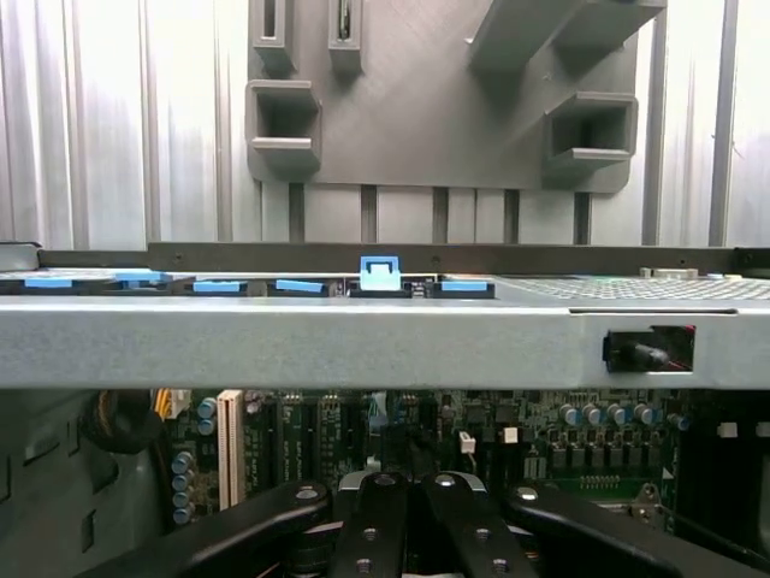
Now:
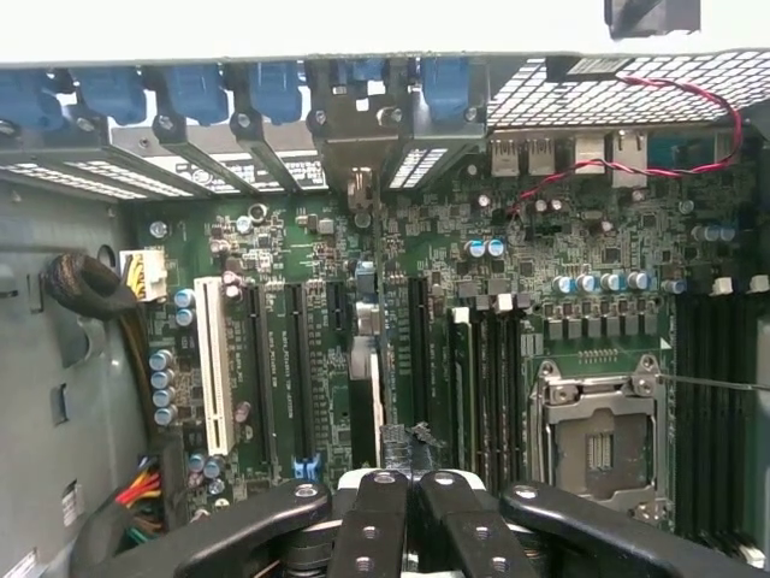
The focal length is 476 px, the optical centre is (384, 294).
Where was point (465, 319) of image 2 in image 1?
[471, 450]
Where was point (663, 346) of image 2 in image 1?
[665, 475]
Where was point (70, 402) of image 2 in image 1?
[98, 526]
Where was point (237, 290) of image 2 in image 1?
[257, 407]
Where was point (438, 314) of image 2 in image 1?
[446, 435]
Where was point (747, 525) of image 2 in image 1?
out of view
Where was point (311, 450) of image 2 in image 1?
hidden
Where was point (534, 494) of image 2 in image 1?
on the gripper
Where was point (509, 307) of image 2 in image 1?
[514, 440]
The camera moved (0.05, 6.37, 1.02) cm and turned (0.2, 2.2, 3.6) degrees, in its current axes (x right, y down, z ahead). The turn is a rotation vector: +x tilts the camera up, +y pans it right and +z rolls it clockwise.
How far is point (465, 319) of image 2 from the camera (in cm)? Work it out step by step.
Match in image 1: (471, 450)
Lens distortion: small
Corrected for the turn = (471, 450) rotated by (-0.2, -2.2, -3.6) degrees = (462, 446)
Disparity in y = 446 - 319 = 127 px
Pixels from centre = 446 - 294 = 152 px
Depth = (focal length * move down - pixels from centre * move ahead) / disparity = (476 * 6.37 - 152 * 1.02) / 127 = (3032.12 - 155.04) / 127 = 2877.08 / 127 = 22.7 cm
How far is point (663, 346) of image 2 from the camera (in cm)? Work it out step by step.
Match in image 1: (665, 475)
Lens distortion: small
Corrected for the turn = (665, 475) rotated by (-0.2, -2.2, -3.6) degrees = (652, 456)
Disparity in y = 456 - 346 = 110 px
Pixels from centre = 456 - 294 = 162 px
Depth = (focal length * move down - pixels from centre * move ahead) / disparity = (476 * 6.37 - 162 * 1.02) / 110 = (3032.12 - 165.24) / 110 = 2866.88 / 110 = 26.1 cm
